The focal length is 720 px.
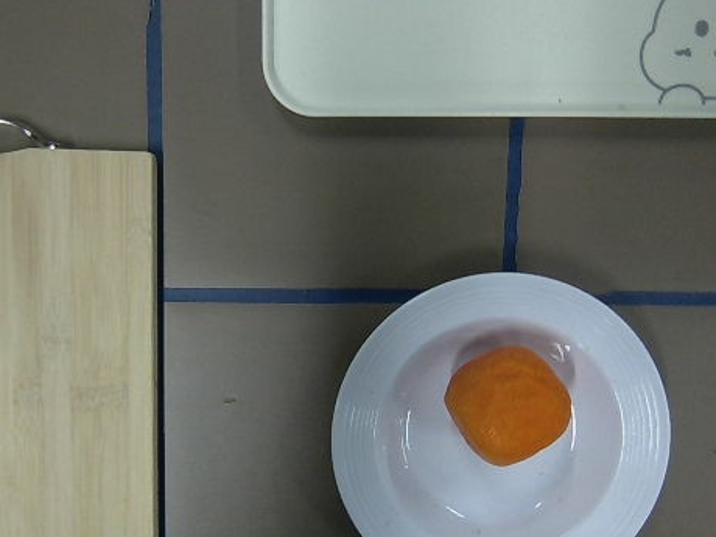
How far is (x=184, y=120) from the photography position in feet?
1.559

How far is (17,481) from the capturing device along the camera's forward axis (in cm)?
47.1

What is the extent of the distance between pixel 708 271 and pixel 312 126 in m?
0.290

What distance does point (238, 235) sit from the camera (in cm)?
48.3

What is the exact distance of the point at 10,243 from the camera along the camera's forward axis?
46.1cm

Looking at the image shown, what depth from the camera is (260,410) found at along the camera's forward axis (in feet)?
1.614

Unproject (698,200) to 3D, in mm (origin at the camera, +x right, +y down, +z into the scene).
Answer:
(231, -46, 509)

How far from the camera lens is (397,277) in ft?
1.626

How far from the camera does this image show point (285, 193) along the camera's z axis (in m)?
0.484

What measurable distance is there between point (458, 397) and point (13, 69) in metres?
0.357

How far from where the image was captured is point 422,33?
483 mm

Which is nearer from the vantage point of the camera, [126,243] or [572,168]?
[126,243]

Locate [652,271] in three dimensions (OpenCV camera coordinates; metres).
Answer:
(0.202, 0.003, 0.510)

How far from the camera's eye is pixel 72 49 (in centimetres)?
46.6

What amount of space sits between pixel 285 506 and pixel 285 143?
250 millimetres

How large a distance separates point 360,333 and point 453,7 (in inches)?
8.80

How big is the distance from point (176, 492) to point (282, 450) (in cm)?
7.9

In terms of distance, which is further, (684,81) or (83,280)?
(684,81)

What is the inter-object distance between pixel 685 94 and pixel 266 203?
0.946 feet

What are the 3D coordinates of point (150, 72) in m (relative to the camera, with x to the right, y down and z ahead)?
(-0.136, -0.128, 0.472)

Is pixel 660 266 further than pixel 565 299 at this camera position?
Yes
